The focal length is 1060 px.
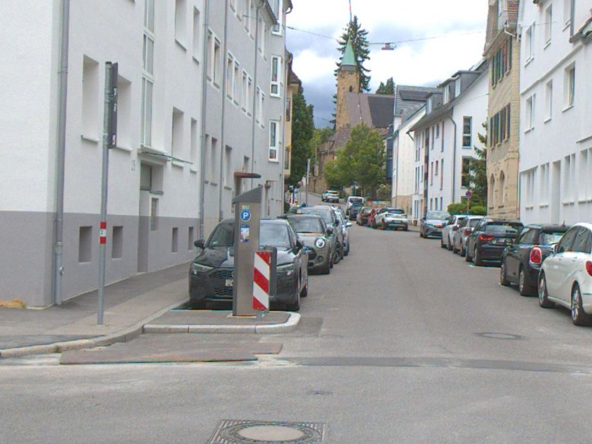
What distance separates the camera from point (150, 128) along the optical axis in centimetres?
2394

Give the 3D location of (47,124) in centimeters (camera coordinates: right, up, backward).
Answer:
(-361, 134, -1565)

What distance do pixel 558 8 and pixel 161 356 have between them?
30.1 metres

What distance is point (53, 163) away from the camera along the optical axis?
51.7ft

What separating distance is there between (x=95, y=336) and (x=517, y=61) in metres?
41.5

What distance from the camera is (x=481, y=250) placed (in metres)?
31.0

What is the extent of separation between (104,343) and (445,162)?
68.5 meters

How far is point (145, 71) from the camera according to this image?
2155cm

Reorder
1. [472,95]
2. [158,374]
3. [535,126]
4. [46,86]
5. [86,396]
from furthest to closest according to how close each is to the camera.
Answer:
1. [472,95]
2. [535,126]
3. [46,86]
4. [158,374]
5. [86,396]

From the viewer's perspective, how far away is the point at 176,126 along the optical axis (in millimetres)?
26404

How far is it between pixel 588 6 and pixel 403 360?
1027 inches

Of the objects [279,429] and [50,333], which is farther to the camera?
[50,333]

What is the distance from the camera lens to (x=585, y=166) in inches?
1302

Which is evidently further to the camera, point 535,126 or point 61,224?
point 535,126

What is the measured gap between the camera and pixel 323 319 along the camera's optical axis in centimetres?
1549

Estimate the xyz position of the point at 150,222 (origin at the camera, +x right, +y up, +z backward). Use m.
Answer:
(-3.08, 0.00, -22.71)

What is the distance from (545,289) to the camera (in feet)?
62.7

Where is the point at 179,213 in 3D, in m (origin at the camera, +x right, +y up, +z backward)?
(-2.82, 0.20, -25.93)

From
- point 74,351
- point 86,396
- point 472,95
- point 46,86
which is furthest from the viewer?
point 472,95

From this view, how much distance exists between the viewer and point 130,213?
2073 centimetres

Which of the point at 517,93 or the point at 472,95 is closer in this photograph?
the point at 517,93

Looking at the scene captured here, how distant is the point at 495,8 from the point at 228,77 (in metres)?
29.5

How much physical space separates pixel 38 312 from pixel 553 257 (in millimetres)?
8920
